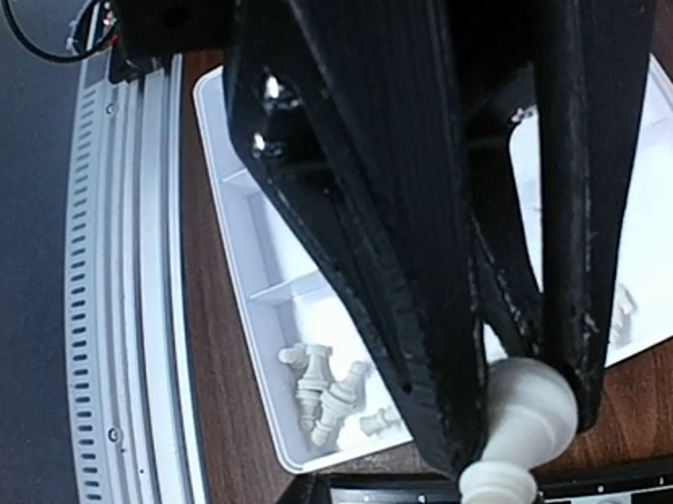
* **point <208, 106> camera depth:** 36.7 centimetres
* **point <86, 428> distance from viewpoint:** 39.0 centimetres
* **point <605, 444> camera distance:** 25.9 centimetres
